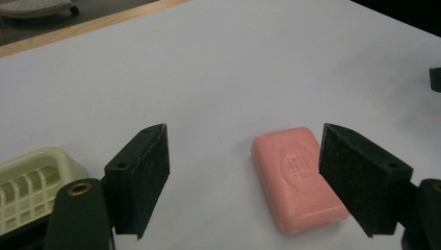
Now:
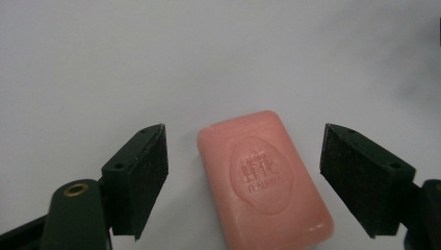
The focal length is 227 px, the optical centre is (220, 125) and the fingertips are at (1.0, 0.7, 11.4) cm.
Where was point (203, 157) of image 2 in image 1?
[257, 156]
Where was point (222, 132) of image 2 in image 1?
[272, 139]
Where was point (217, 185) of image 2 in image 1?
[271, 174]
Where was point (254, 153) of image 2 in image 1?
[296, 154]
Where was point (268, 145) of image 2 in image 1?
[306, 150]
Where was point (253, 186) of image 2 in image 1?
[296, 176]
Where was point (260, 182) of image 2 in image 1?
[301, 173]
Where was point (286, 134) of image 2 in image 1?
[318, 144]
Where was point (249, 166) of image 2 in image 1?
[293, 162]
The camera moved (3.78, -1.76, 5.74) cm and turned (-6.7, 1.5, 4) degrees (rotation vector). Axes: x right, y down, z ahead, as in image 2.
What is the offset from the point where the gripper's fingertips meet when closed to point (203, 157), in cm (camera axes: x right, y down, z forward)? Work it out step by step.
Match in image 1: (257, 156)
Lens distortion: small
Without the rotation = (257, 156) rotated by (6.7, -1.5, -4) degrees = (252, 127)
Parallax in x = 252 − 203 = 49 px
Pixels from centre = 252 − 220 = 32 px
Depth = (focal length × move right − pixels from centre × move ahead) / parallax = (227 × 3.78 − 32 × 5.74) / 49 = (858.06 − 183.68) / 49 = 674.38 / 49 = 13.8 cm
Right of the camera = (x − centre x) × depth / focal length = (203 − 220) × 13.8 / 227 = -1.0 cm
Down from the camera = (y − centre y) × depth / focal length = (157 − 125) × 13.8 / 227 = 1.9 cm
From the fingertips = (right, down, depth) − fingertips = (-1.0, 1.9, 13.8) − (1.0, 0.7, 11.4) = (-2.0, 1.2, 2.4) cm
If I closed now, would that point be between the fingertips? no
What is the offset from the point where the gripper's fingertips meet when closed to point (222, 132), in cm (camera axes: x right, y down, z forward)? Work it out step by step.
Match in image 1: (272, 139)
Lens distortion: small
Without the rotation = (272, 139) rotated by (6.7, -1.5, -4) degrees = (266, 109)
Parallax in x = 266 − 222 = 44 px
Pixels from centre = 266 − 220 = 46 px
Depth = (focal length × move right − pixels from centre × move ahead) / parallax = (227 × 3.78 − 46 × 5.74) / 44 = (858.06 − 264.04) / 44 = 594.02 / 44 = 13.5 cm
Right of the camera = (x − centre x) × depth / focal length = (222 − 220) × 13.5 / 227 = 0.1 cm
Down from the camera = (y − centre y) × depth / focal length = (132 − 125) × 13.5 / 227 = 0.4 cm
From the fingertips = (right, down, depth) − fingertips = (0.1, 0.4, 13.5) − (1.0, 0.7, 11.4) = (-0.9, -0.3, 2.1) cm
If I closed now, would that point be between the fingertips? no
